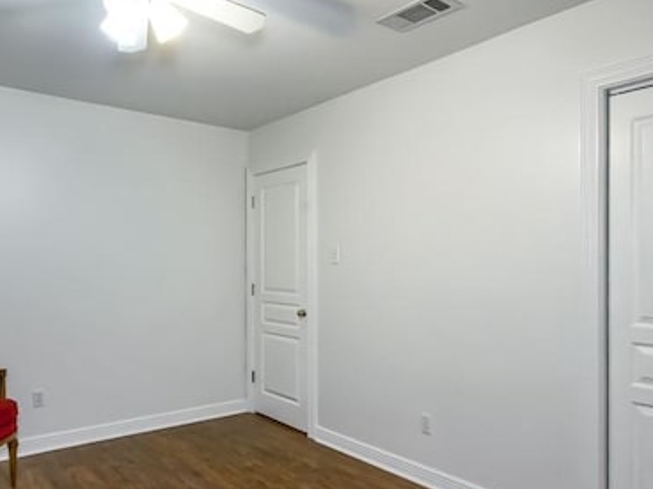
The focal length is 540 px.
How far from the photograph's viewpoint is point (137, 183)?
4.20 meters

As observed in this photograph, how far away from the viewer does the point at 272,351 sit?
454cm

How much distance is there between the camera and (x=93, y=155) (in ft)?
13.1

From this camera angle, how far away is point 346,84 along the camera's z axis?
364 cm

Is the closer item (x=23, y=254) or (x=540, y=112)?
(x=540, y=112)

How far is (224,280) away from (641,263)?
3227 mm

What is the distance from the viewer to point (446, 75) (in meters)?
3.16

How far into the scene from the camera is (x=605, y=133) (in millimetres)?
2529

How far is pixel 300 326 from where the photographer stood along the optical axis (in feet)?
14.0

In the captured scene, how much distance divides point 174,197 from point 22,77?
1387 mm

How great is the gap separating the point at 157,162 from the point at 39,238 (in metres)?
1.06

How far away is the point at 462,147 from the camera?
3066mm

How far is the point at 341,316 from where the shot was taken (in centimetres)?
386

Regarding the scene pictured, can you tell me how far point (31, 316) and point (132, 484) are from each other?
141cm

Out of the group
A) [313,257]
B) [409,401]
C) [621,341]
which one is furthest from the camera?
[313,257]

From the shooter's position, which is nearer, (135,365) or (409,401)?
(409,401)

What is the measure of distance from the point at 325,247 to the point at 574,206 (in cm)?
187

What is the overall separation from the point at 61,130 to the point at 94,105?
32 cm

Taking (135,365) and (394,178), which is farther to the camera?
(135,365)

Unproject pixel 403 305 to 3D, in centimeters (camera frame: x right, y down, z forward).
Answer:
(48, 39, 339)

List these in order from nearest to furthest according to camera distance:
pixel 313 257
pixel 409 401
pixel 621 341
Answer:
pixel 621 341 < pixel 409 401 < pixel 313 257

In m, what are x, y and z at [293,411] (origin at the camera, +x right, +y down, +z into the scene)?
(-0.27, 1.35, 4.28)

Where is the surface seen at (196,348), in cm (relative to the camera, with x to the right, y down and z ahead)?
(-110, 88, 448)
